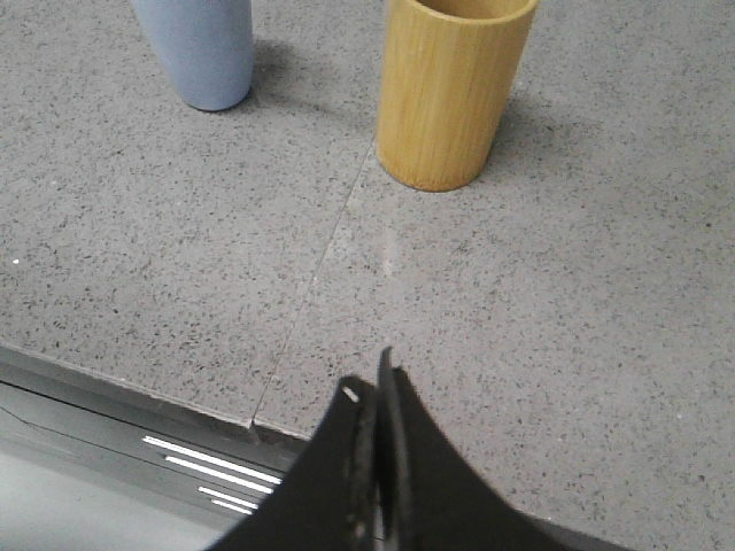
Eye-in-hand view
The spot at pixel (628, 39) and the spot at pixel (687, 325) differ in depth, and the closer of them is the spot at pixel (687, 325).
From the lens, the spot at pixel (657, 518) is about 281 millimetres away.
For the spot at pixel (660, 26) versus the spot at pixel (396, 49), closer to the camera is the spot at pixel (396, 49).
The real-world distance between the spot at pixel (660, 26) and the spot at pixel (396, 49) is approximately 322 millimetres.
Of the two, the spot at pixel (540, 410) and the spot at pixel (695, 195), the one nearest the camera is the spot at pixel (540, 410).
